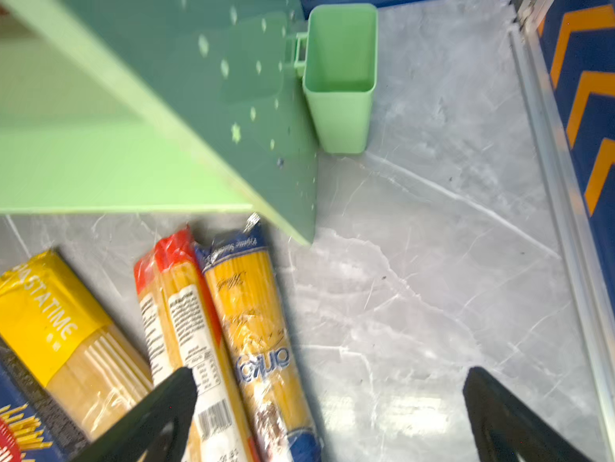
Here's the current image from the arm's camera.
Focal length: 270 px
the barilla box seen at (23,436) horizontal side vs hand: Left
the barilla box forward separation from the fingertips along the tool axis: 3.4 inches
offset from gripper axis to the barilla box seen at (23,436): 11.7 inches left; 7.7 inches down
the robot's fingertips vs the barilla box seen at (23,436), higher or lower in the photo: Higher
